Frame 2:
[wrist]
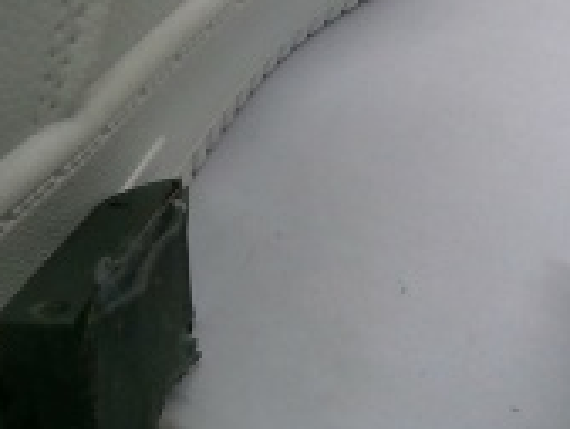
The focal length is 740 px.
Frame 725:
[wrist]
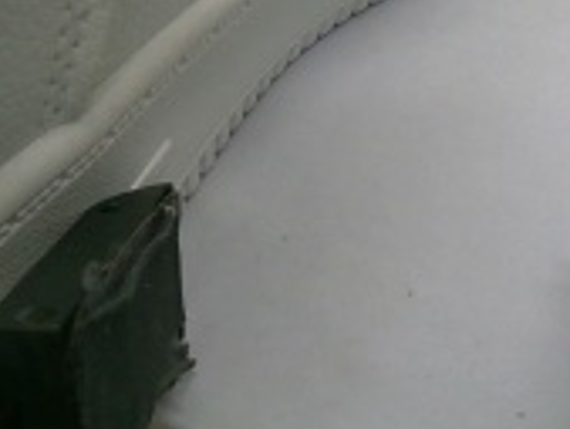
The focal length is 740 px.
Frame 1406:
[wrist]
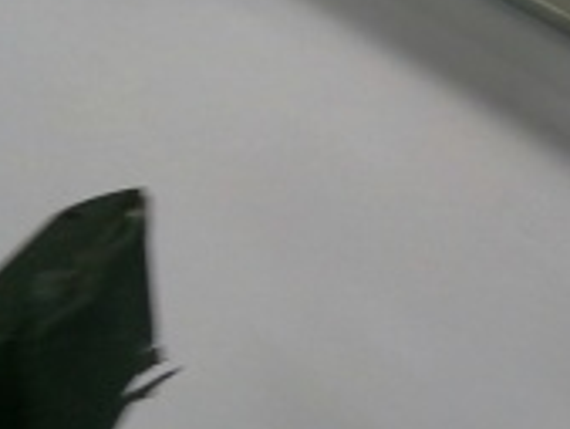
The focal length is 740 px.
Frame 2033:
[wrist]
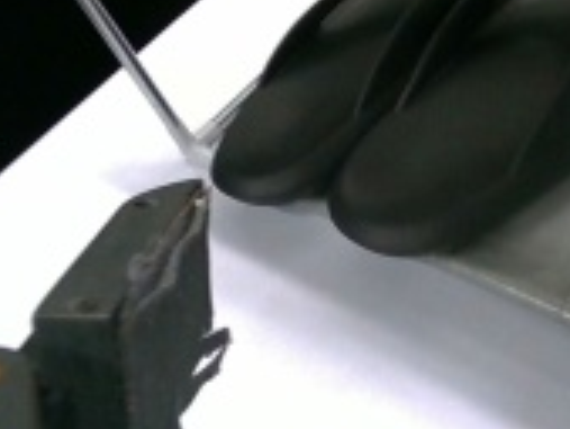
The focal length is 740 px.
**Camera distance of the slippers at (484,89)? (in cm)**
35.0 centimeters.

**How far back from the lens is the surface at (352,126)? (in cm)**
37.6 centimeters.

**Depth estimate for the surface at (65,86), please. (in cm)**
130.4 centimeters.

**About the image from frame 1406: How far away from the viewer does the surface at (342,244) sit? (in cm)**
23.1 centimeters.

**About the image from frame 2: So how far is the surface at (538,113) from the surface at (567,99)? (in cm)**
0.7 centimeters.

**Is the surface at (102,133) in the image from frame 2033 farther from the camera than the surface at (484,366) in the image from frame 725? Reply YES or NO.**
YES.

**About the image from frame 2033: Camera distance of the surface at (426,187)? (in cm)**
32.4 centimeters.

